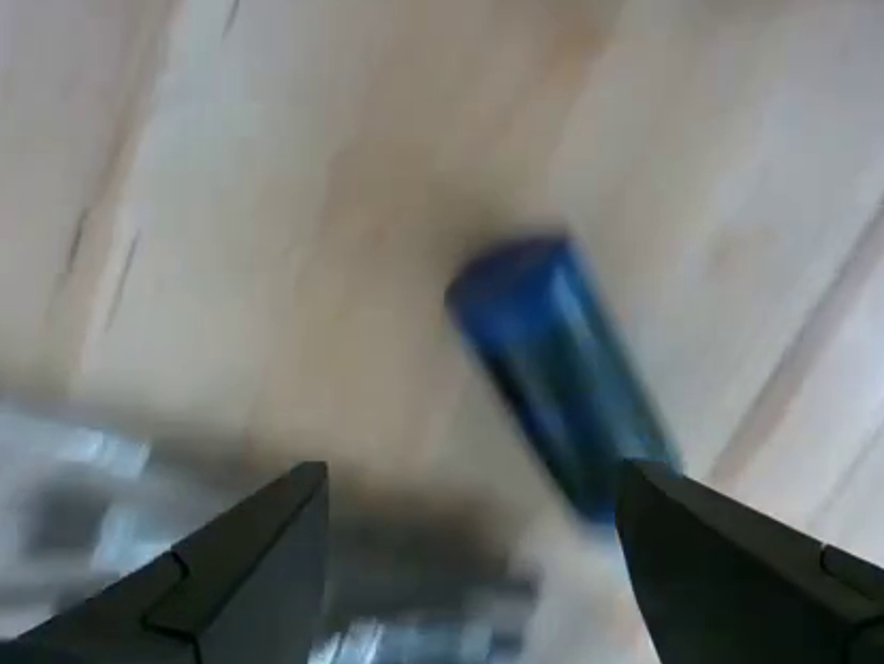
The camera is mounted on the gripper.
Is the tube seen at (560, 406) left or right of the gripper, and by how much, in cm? right: 2.1 centimeters
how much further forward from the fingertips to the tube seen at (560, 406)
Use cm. 5.6 centimeters
